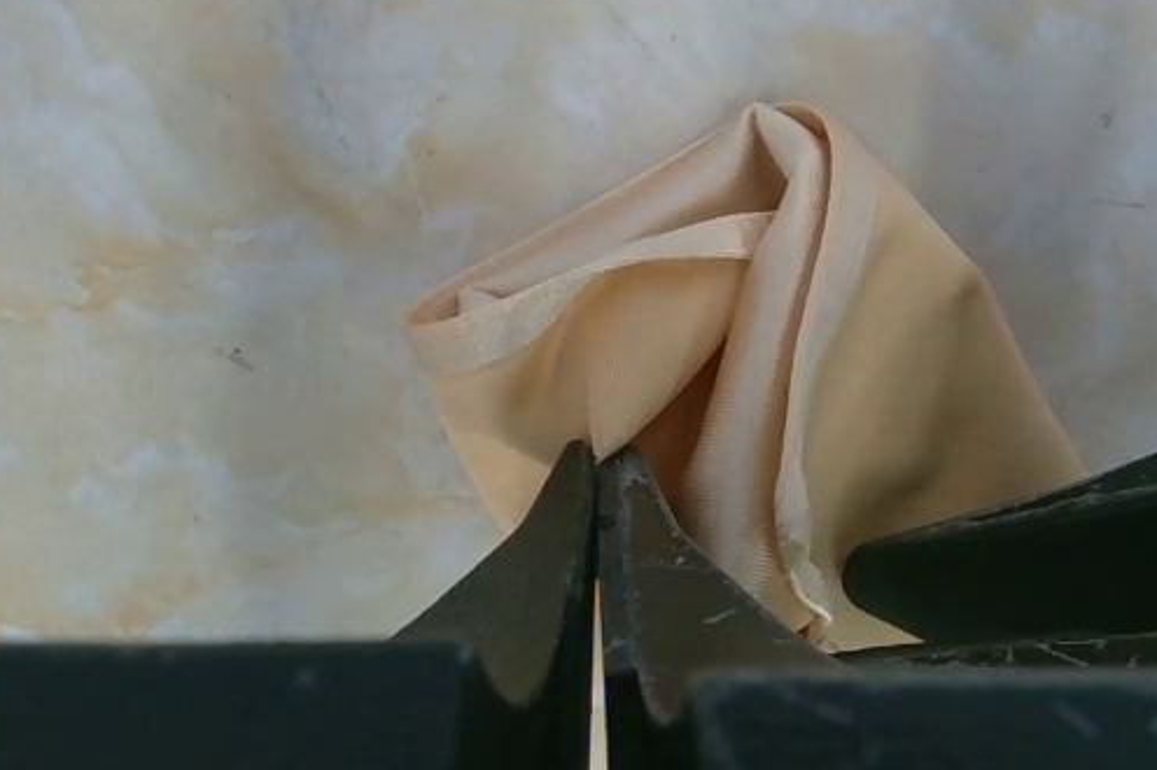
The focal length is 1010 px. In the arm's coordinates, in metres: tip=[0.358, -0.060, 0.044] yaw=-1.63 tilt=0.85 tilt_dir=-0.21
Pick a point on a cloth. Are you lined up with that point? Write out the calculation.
Cloth: pixel (747, 327)
Going straight down, the gripper lands at: (575, 445)
Error right in the image ≈ 0.019 m
Error up in the image ≈ 0.021 m
Image right, in the arm's axes = (cos(yaw), sin(yaw)) = (cos(-1.63), sin(-1.63)) = (-0.059, -0.998)
Image up, in the arm's axes = (-sin(yaw), cos(yaw)) = (0.998, -0.059)
Move = error right × image right + error up × image up = 0.019 × (-0.059, -0.998) + 0.021 × (0.998, -0.059) = (0.020, -0.020) m
New position = tip + move = (0.358, -0.060) + (0.020, -0.020) = (0.378, -0.080) m
Length of the move = √(0.020² + (-0.020)²) = 0.028 m
Lined up (within 0.02 m)? 0.028 ≥ 0.02, so no
